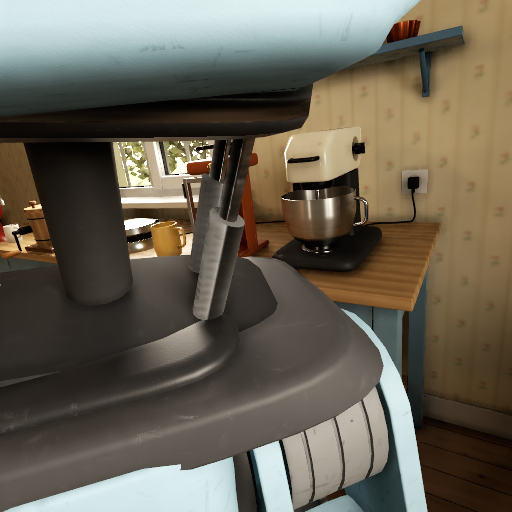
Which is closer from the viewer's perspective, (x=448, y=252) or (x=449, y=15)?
(x=449, y=15)

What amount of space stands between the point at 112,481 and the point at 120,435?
0.074 ft

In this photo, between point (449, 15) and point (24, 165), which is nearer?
point (449, 15)

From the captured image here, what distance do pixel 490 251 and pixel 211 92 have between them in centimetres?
133.0

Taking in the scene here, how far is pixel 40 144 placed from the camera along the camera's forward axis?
0.594 feet

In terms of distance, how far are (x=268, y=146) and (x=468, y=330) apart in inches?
41.65

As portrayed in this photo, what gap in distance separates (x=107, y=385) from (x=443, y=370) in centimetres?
153.2

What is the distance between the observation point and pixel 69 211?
20.1cm

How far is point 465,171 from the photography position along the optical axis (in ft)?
3.764

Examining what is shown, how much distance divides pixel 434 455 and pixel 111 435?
1536mm

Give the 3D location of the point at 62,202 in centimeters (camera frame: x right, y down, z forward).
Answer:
(-10.9, -3.0, 19.8)

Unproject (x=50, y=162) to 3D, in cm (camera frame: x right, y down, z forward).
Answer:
(-10.9, -4.9, 18.6)

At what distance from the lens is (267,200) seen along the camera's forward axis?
156.7 cm

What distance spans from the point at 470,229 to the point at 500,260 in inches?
5.53

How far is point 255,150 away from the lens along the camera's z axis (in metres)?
1.515

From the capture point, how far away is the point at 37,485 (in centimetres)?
15.7

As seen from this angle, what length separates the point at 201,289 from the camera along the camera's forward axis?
224 millimetres

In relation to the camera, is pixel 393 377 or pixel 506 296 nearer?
pixel 393 377

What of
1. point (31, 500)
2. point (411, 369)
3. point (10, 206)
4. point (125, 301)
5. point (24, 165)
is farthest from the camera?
point (10, 206)

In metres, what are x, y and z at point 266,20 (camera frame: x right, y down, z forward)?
(0.002, -0.056, 0.083)

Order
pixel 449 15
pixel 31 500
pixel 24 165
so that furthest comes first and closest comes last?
pixel 24 165 > pixel 449 15 > pixel 31 500

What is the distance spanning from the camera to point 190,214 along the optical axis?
3.484 ft

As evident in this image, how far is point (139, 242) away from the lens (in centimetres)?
132.4
